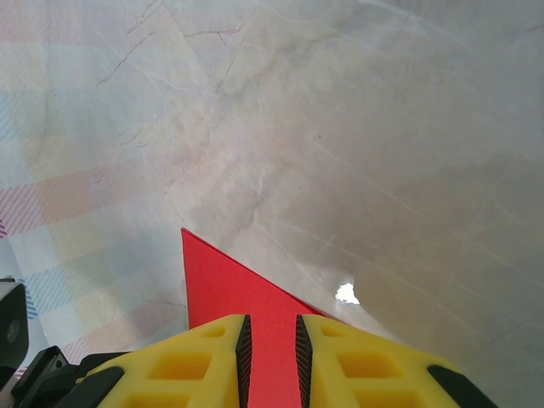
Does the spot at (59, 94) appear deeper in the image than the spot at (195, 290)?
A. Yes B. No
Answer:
A
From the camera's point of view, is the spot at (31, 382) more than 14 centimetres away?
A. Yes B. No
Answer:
A
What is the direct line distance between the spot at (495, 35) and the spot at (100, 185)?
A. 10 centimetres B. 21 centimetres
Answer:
B
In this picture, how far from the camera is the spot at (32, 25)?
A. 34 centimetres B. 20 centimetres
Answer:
B
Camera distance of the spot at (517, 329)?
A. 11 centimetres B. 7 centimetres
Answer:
B
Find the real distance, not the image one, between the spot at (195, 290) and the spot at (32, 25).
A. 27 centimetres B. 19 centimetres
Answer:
B
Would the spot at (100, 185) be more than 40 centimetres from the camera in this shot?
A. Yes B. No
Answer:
B
